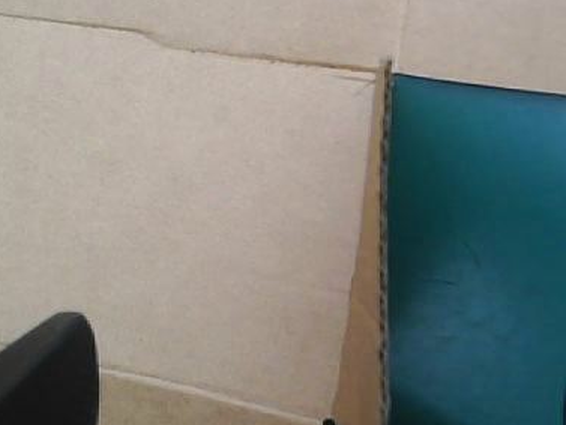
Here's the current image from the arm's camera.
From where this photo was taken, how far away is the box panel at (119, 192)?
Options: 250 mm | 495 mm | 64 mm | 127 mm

250 mm

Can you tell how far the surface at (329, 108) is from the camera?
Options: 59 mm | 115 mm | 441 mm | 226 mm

226 mm

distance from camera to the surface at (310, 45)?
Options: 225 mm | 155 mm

225 mm

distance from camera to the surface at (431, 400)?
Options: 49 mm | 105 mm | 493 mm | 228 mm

228 mm

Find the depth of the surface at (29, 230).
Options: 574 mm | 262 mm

262 mm

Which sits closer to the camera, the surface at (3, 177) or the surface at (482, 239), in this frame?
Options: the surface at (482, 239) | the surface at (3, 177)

the surface at (482, 239)

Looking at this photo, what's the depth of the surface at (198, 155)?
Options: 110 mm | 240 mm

240 mm

